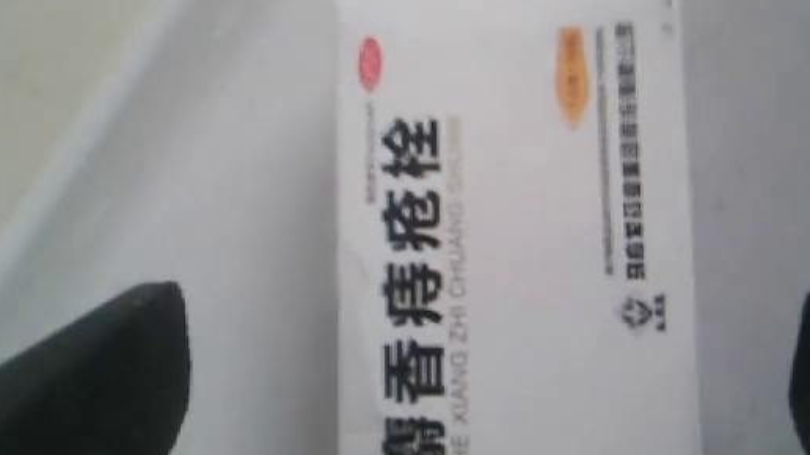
The medicine box seen at 520,251 lies ahead of the gripper tips, along the gripper axis, by 0.6 cm.
